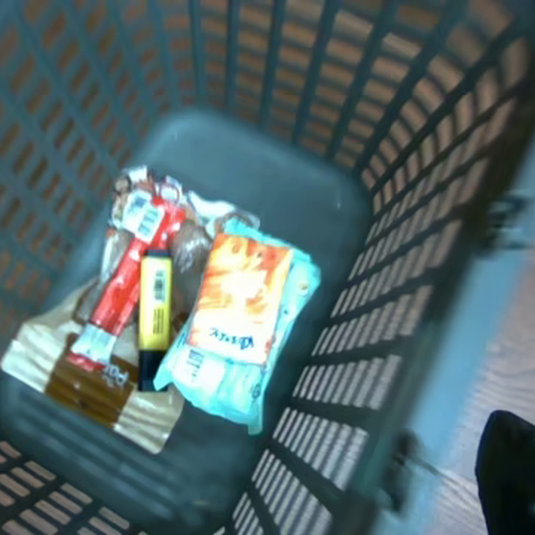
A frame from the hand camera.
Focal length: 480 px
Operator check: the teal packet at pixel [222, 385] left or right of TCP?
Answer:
right
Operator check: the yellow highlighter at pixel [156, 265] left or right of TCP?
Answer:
left
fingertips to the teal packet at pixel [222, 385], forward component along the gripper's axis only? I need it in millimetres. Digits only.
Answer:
172
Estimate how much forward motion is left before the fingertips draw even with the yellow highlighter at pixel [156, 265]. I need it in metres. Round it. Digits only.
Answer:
0.28
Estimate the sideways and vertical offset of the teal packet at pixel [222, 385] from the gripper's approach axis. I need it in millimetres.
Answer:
right 12 / down 129
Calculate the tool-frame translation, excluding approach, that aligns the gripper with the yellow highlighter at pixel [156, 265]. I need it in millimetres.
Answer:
left 38 / down 98
